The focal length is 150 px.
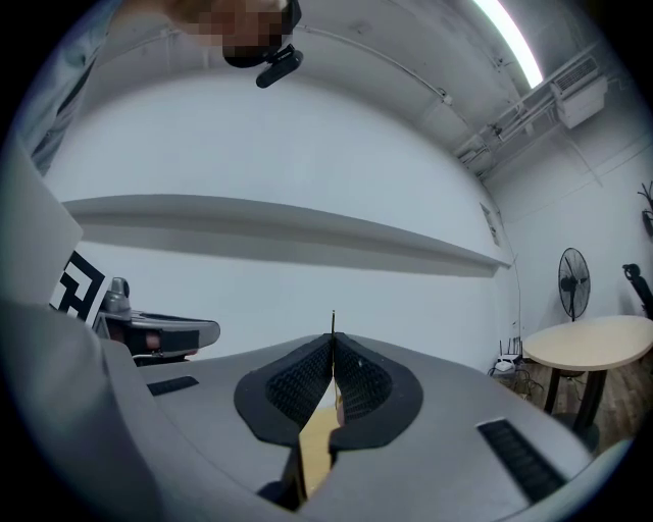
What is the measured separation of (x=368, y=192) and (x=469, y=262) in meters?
1.30

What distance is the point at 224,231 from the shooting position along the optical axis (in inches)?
21.23

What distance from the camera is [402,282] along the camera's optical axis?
0.78 meters

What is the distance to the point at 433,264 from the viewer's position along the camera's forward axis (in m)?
0.92

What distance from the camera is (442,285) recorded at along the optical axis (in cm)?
90.3

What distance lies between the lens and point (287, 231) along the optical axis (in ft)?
2.06

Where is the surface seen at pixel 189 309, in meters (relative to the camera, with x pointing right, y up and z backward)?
(-0.499, -0.180, -0.421)

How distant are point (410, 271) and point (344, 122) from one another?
99.1 centimetres

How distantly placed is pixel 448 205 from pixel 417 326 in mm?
884

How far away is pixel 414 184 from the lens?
2.691ft

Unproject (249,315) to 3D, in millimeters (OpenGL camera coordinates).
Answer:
(-286, -202, -496)

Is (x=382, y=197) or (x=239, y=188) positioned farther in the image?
(x=382, y=197)

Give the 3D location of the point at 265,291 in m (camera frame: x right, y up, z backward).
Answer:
(-0.236, -0.119, -0.540)

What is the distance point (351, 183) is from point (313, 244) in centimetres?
31.0

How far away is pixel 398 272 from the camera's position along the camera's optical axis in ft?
2.58

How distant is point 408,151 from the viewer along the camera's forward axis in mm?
956

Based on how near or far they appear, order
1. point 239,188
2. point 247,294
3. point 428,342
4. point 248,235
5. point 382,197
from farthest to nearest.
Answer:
1. point 428,342
2. point 382,197
3. point 248,235
4. point 247,294
5. point 239,188

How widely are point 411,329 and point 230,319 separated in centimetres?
84.0

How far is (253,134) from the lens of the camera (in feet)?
1.68

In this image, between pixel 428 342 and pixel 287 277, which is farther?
pixel 428 342

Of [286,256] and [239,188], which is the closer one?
[239,188]

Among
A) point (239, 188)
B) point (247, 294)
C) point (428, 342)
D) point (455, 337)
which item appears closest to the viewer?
point (239, 188)

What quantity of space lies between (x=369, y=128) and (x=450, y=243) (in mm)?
919
